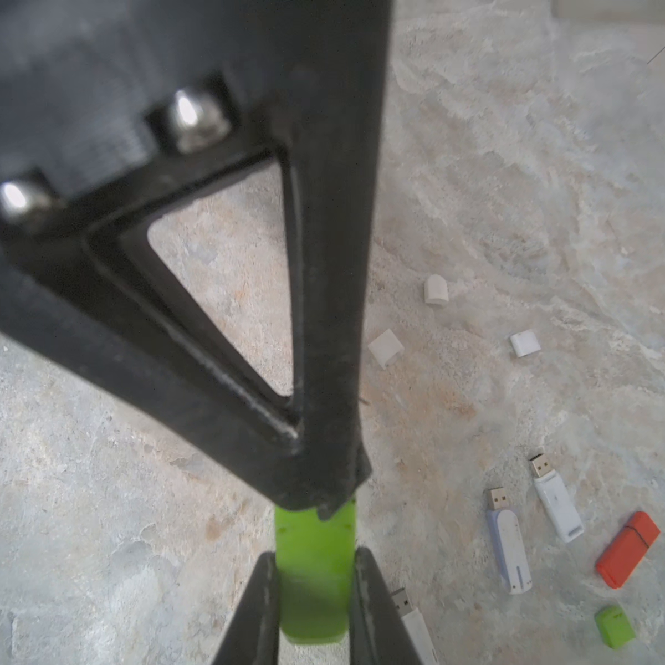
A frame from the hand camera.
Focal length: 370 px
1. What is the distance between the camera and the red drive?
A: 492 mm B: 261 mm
B
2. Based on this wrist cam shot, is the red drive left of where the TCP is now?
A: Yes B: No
B
